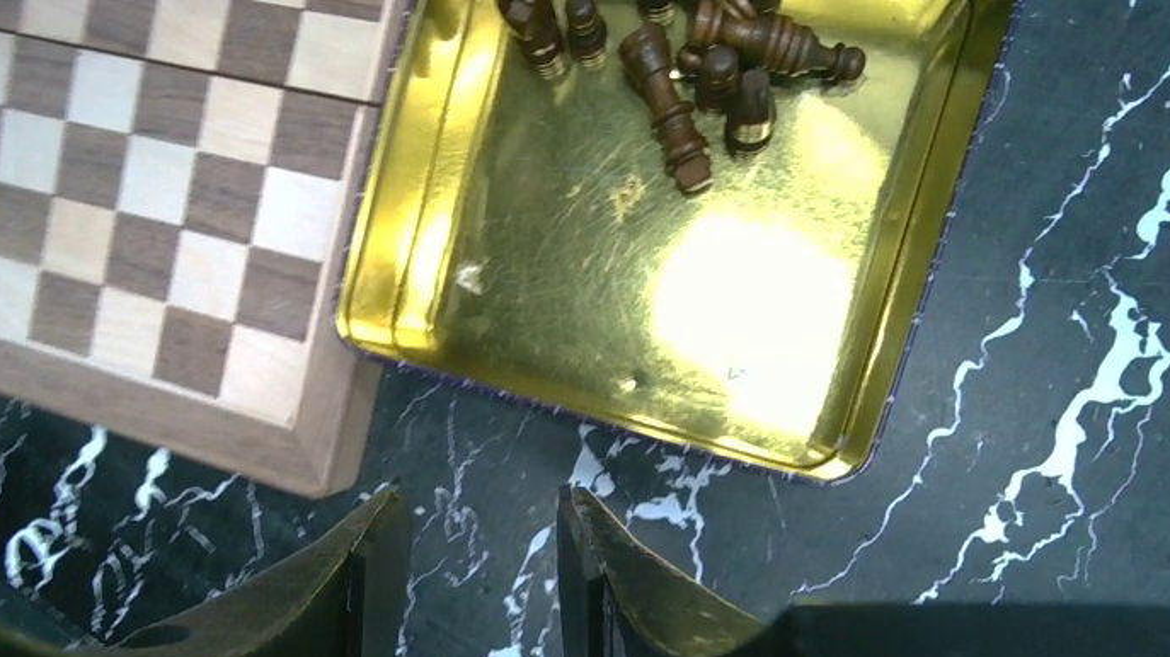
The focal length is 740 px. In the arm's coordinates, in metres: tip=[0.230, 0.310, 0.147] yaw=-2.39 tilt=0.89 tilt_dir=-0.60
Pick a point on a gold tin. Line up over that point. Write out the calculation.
Gold tin: pixel (699, 319)
Going straight down, the gripper lands at: (581, 459)
Gap right in the image ≈ 0.043 m
Gap up in the image ≈ 0.050 m
Image right, in the arm's axes = (cos(yaw), sin(yaw)) = (cos(-2.39), sin(-2.39)) = (-0.731, -0.683)
Image up, in the arm's axes = (-sin(yaw), cos(yaw)) = (0.683, -0.731)
Move = gap right × image right + gap up × image up = 0.043 × (-0.731, -0.683) + 0.050 × (0.683, -0.731) = (0.003, -0.066) m
New position = tip + move = (0.230, 0.310) + (0.003, -0.066) = (0.233, 0.244) m
Length of the move = √(0.003² + (-0.066)²) = 0.066 m
Lined up already (within 0.02 m)? 0.066 ≥ 0.02, so no
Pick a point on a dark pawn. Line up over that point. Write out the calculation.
Dark pawn: pixel (748, 106)
Going straight down, the gripper lands at: (581, 459)
Gap right in the image ≈ 0.058 m
Gap up in the image ≈ 0.112 m
Image right, in the arm's axes = (cos(yaw), sin(yaw)) = (cos(-2.39), sin(-2.39)) = (-0.731, -0.683)
Image up, in the arm's axes = (-sin(yaw), cos(yaw)) = (0.683, -0.731)
Move = gap right × image right + gap up × image up = 0.058 × (-0.731, -0.683) + 0.112 × (0.683, -0.731) = (0.034, -0.121) m
New position = tip + move = (0.230, 0.310) + (0.034, -0.121) = (0.264, 0.189) m
Length of the move = √(0.034² + (-0.121)²) = 0.126 m
Lined up already (within 0.02 m)? 0.126 ≥ 0.02, so no
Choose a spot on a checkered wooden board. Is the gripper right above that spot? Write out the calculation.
Checkered wooden board: pixel (77, 203)
Going straight down, the gripper lands at: (581, 459)
Gap right in the image ≈ -0.197 m
Gap up in the image ≈ 0.102 m
Image right, in the arm's axes = (cos(yaw), sin(yaw)) = (cos(-2.39), sin(-2.39)) = (-0.731, -0.683)
Image up, in the arm's axes = (-sin(yaw), cos(yaw)) = (0.683, -0.731)
Move = gap right × image right + gap up × image up = -0.197 × (-0.731, -0.683) + 0.102 × (0.683, -0.731) = (0.214, 0.060) m
New position = tip + move = (0.230, 0.310) + (0.214, 0.060) = (0.444, 0.370) m
Length of the move = √(0.214² + 0.060²) = 0.222 m
Lined up (within 0.02 m)? 0.222 ≥ 0.02, so no
